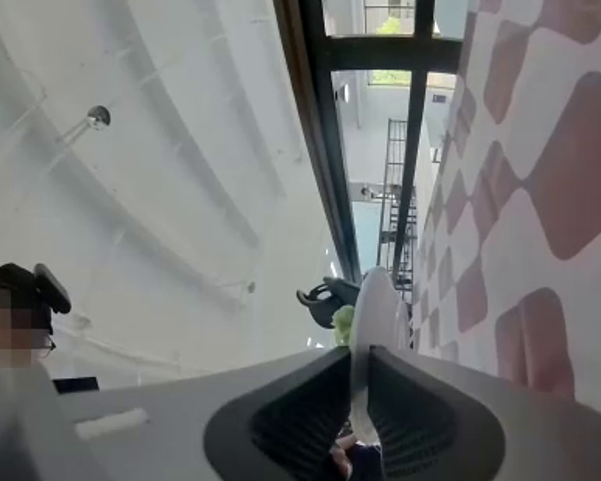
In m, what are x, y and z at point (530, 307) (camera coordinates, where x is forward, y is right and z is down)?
(0.098, 0.137, 0.044)

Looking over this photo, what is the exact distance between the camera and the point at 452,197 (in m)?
0.297

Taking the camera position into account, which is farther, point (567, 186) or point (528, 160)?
point (528, 160)

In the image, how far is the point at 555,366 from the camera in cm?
6.6

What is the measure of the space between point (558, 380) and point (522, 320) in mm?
50

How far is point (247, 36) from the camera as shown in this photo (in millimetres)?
3828

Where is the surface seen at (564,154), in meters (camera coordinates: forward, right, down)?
(0.069, 0.132, -0.047)

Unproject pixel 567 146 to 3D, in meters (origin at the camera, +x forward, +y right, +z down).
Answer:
(0.066, 0.131, -0.050)

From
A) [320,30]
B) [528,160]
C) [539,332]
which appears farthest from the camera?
[320,30]

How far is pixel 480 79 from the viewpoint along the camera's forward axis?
0.174 meters

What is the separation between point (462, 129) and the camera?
0.816 feet

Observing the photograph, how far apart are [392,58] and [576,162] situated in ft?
1.323

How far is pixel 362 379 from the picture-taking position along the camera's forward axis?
0.103 meters

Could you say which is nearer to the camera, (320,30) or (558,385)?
(558,385)

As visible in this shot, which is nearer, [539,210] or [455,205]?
[539,210]

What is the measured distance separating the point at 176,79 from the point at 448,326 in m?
4.227

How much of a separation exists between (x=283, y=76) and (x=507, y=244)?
20.311ft

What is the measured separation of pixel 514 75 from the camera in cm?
10.8

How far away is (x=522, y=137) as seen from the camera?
11.0 centimetres

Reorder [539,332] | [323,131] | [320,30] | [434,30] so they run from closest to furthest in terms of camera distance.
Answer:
[539,332], [434,30], [320,30], [323,131]

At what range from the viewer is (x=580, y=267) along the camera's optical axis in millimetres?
59

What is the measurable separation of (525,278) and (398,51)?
425 mm

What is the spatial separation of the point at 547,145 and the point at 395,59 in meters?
0.373
